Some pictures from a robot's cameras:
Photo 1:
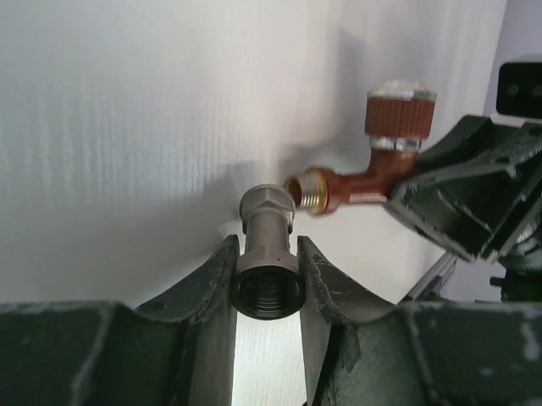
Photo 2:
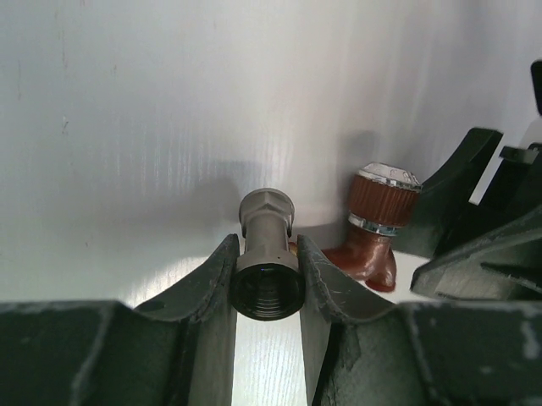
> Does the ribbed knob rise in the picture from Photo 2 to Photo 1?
Yes.
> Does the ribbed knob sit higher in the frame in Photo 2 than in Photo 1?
No.
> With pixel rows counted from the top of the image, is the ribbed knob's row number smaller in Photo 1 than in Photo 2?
Yes.
